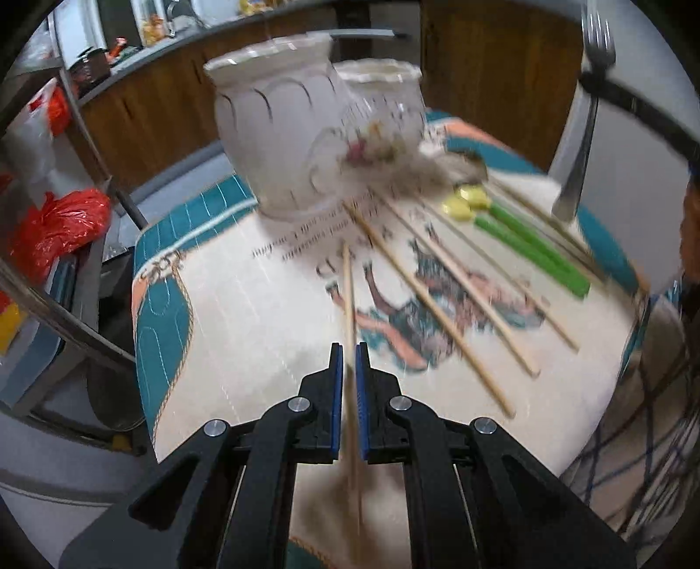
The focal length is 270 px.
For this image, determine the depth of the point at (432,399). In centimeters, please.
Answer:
12.5 cm
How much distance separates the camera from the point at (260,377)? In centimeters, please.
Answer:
13.8 cm
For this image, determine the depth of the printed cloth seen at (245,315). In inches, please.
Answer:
6.3 in
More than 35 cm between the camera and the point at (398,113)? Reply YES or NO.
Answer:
NO
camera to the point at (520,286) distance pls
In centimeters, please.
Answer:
15.5 cm
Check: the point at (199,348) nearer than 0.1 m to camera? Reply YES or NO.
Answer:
NO
